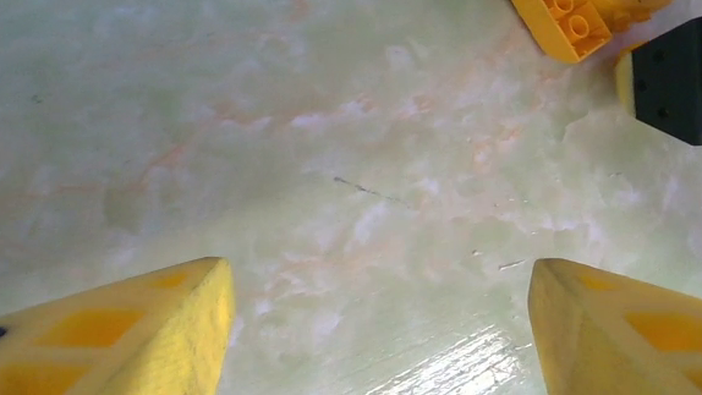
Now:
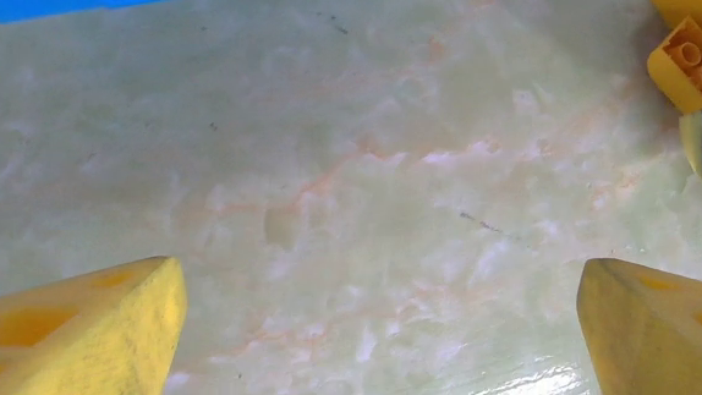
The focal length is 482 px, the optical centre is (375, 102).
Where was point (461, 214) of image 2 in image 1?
[335, 178]
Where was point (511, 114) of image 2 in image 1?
[385, 71]
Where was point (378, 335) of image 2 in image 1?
[246, 317]
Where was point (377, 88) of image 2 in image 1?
[235, 49]
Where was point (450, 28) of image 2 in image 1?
out of view
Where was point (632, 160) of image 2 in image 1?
[512, 112]
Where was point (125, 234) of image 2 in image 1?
out of view
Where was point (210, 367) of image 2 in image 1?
hidden
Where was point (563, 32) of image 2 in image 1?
out of view
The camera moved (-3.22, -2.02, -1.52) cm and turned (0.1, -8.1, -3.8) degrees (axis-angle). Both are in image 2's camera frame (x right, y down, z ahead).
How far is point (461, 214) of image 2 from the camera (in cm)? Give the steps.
Match in image 1: (335, 178)
Lens distortion: small
Without the rotation = (335, 178) rotated by (-0.1, 8.1, 3.8) degrees = (398, 178)
Disparity in x = 398 - 461 = -63 px
Pixels from centre = 398 - 375 = 23 px
Depth = (focal length * move right - pixels from centre * move ahead) / disparity = (482 * (-3.22) - 23 * (-1.52)) / (-63) = (-1552.04 - (-34.96)) / (-63) = -1517.08 / (-63) = 24.1 cm
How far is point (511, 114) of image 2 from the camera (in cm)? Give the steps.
Match in image 1: (385, 71)
Lens distortion: small
Without the rotation = (385, 71) rotated by (-0.1, 8.1, 3.8) degrees = (456, 74)
Disparity in x = 456 - 511 = -55 px
Pixels from centre = 456 - 375 = 81 px
Depth = (focal length * move right - pixels from centre * move ahead) / disparity = (482 * (-3.22) - 81 * (-1.52)) / (-55) = (-1552.04 - (-123.12)) / (-55) = -1428.92 / (-55) = 26.0 cm
